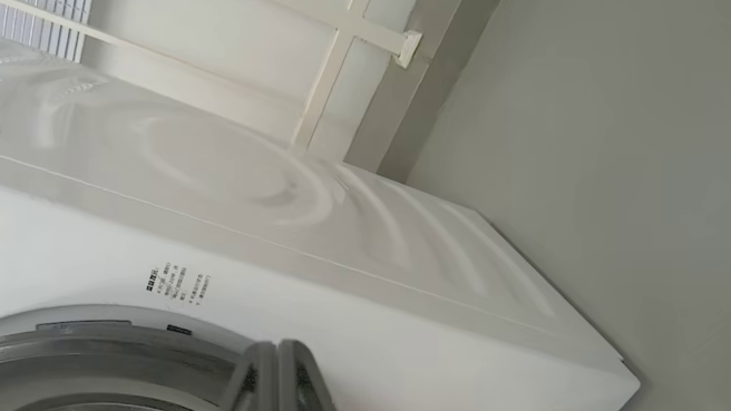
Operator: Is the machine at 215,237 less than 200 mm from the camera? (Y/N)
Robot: N
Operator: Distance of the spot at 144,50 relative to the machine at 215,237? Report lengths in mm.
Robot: roughly 1078 mm
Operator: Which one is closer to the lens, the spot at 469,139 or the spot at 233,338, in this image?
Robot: the spot at 233,338
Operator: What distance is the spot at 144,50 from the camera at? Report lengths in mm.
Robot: roughly 1355 mm
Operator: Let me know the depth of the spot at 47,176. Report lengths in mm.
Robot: roughly 418 mm
